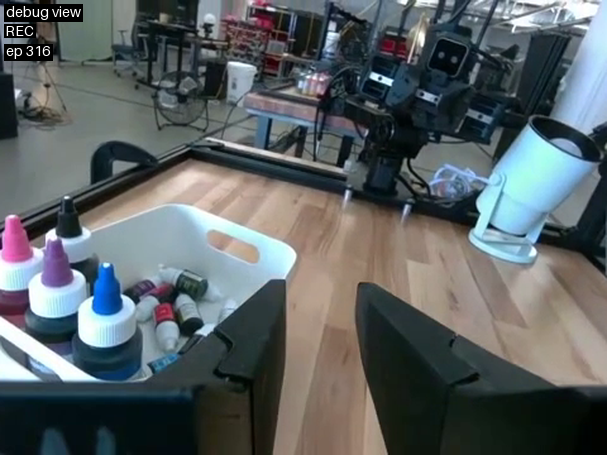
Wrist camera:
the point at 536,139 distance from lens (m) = 0.56
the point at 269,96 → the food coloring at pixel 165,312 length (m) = 1.64
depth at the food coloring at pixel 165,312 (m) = 0.33
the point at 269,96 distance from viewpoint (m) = 1.84
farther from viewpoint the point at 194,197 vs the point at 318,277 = point at 194,197
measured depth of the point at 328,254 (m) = 0.53
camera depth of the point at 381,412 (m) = 0.09
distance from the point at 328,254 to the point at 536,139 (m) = 0.32
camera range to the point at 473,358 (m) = 0.07
